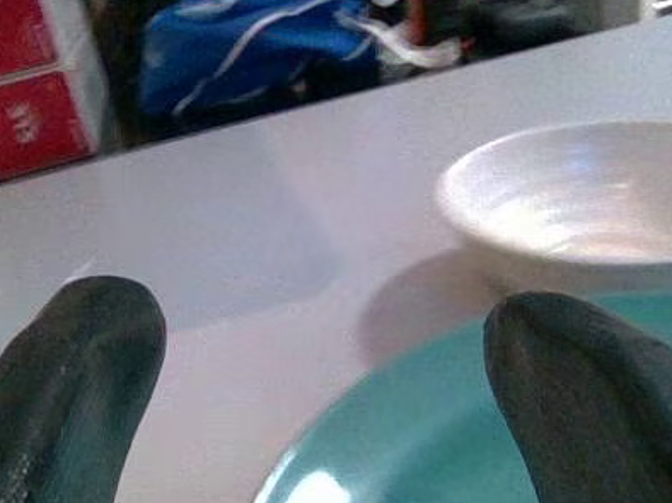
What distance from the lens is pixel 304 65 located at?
81.4 centimetres

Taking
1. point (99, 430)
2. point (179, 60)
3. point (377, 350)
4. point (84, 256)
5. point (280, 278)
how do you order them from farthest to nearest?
1. point (179, 60)
2. point (84, 256)
3. point (280, 278)
4. point (377, 350)
5. point (99, 430)

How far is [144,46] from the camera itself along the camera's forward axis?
2.642 feet

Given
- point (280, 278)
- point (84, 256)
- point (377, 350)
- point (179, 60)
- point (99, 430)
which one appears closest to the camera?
point (99, 430)

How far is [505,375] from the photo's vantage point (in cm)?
10.2

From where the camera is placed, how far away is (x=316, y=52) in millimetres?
804

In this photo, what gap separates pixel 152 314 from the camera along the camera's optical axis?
94 mm

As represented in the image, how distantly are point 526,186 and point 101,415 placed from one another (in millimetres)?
330

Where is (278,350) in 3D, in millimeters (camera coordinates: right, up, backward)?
(-29, -49, -344)

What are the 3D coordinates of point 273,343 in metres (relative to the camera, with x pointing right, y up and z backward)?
(-0.032, -0.047, -0.349)

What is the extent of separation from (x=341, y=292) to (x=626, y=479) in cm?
31.1

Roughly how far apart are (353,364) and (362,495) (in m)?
0.126

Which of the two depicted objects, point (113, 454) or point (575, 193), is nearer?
point (113, 454)

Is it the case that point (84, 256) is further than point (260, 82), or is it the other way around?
point (260, 82)

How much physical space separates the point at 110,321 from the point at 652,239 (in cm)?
31.9

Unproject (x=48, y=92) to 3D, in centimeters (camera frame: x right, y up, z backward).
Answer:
(-30.1, 16.6, -70.2)

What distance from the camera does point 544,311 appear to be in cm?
9.3

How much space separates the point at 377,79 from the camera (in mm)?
834

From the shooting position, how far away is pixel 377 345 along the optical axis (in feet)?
1.097

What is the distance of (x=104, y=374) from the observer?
0.255 ft

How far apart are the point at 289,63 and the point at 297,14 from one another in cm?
5.6

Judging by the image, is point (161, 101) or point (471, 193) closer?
point (471, 193)

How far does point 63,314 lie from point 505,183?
0.320 meters
